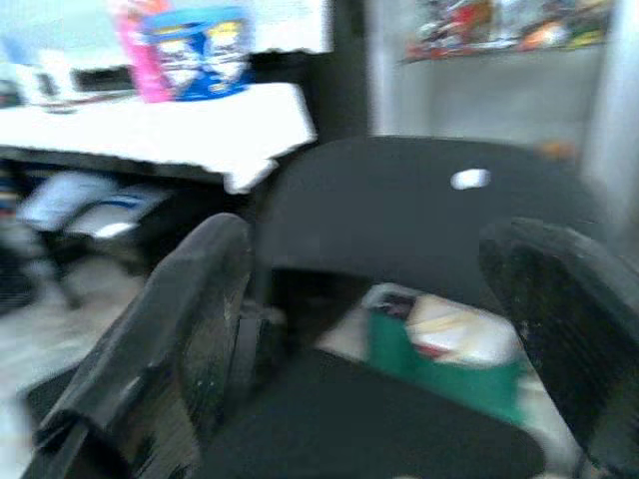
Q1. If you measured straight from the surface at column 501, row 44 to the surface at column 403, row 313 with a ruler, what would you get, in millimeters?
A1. Around 623 mm

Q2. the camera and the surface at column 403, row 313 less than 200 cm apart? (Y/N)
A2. Y

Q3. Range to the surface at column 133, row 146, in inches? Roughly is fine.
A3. Around 34 in

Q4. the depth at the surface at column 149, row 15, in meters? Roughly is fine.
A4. Around 0.80 m

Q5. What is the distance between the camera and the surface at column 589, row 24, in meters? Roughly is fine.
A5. Around 0.89 m

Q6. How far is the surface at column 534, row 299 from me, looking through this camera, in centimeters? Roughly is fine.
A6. Around 8 cm

